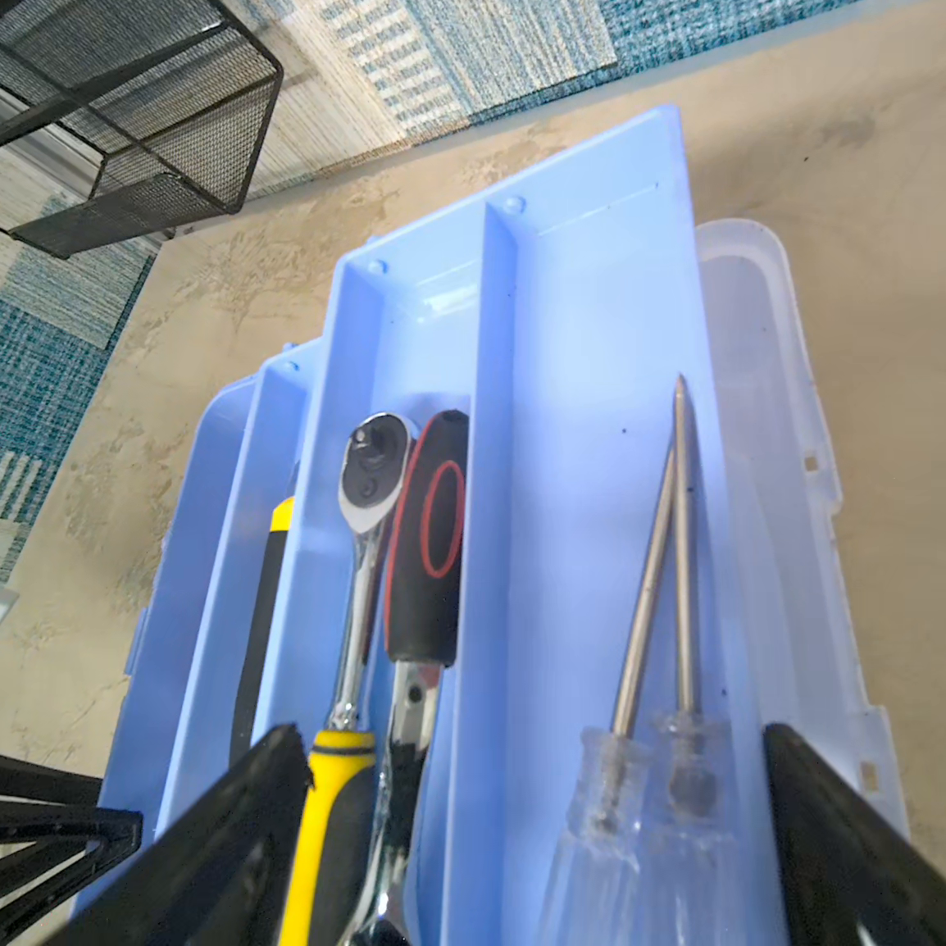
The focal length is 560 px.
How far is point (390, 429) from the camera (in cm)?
18.4
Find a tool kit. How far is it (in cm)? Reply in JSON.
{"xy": [502, 558], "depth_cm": 16.0}
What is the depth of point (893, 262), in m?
0.234
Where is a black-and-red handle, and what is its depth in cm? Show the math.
Position in the image: (431, 510)
Edges: (417, 662), (434, 417)
Size in pixels = sqrt((434 - 417)**2 + (662 - 417)**2) = 246 px
Actual size ~ 6.8 cm
Distance = focal length * actual size / size in pixels = 560 * 6.8 / 246 = 15.5 cm
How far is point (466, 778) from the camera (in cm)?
13.3
